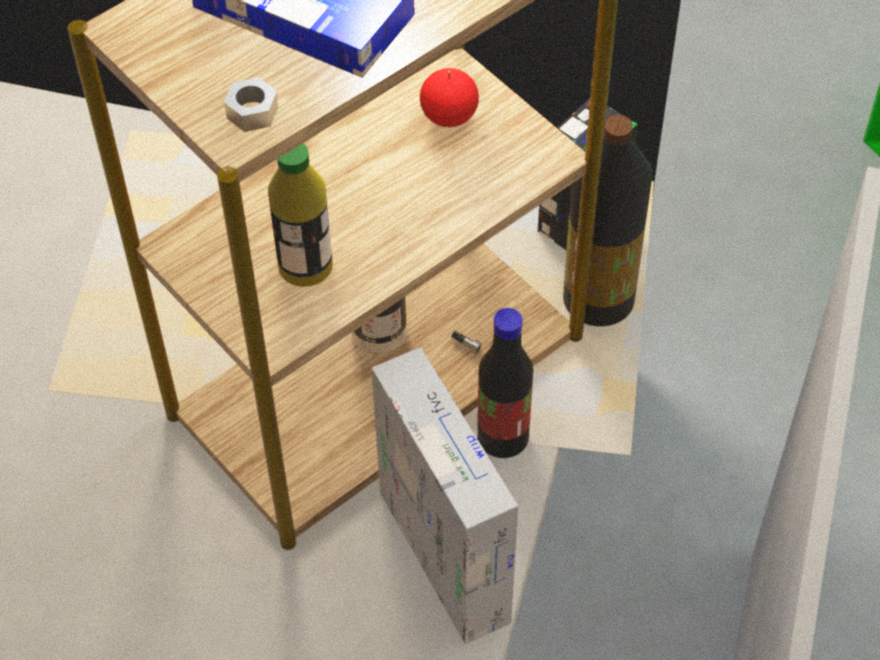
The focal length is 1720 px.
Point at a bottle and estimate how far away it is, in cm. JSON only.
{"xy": [300, 220], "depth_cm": 162.9}
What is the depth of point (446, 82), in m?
1.794
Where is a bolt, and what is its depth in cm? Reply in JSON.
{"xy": [467, 342], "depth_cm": 203.1}
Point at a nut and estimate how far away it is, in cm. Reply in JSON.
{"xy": [247, 95], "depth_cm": 143.8}
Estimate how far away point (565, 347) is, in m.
2.062
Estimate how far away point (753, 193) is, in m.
3.258
